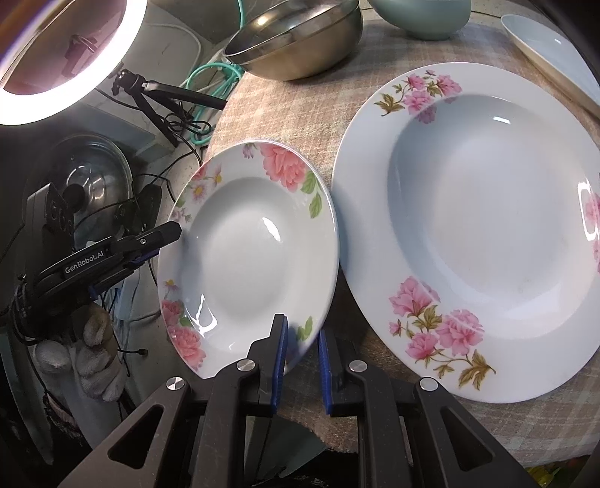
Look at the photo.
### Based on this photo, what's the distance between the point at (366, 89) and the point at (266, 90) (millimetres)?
The point at (366, 89) and the point at (266, 90) sit about 127 mm from each other.

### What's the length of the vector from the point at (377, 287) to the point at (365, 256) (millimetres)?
Measured in 3D, the distance from the point at (377, 287) to the point at (365, 256) is 16 mm.

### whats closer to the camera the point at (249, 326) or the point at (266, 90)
Measured from the camera, the closer of the point at (249, 326) and the point at (266, 90) is the point at (249, 326).

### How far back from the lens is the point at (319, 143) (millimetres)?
The estimated depth of the point at (319, 143) from the camera is 164 mm.

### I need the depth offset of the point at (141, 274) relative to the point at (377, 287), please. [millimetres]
In this image, the point at (141, 274) is behind the point at (377, 287) by roughly 248 mm.

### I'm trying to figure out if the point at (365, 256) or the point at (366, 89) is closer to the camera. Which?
The nearer to the camera, of the point at (365, 256) and the point at (366, 89), is the point at (365, 256).

